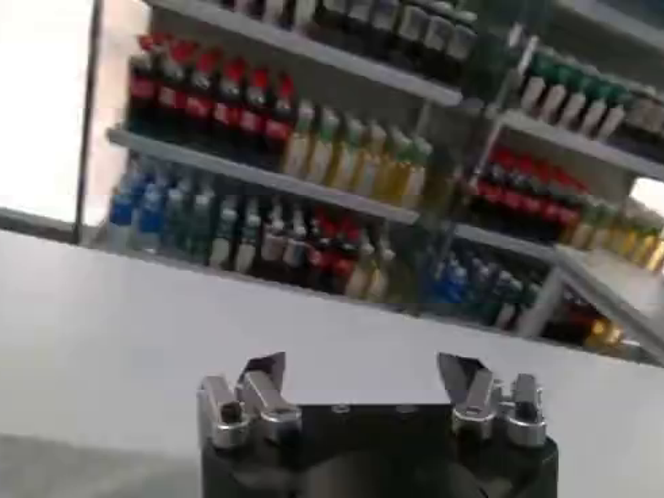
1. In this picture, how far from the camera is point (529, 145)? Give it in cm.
about 166.2 centimeters
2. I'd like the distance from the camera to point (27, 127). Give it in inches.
about 69.4 inches
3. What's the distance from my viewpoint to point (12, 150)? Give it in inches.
about 70.6 inches
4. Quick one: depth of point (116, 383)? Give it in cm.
about 35.3 centimeters
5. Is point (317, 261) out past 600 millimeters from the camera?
yes
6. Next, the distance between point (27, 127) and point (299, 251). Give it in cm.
about 126.7 centimeters
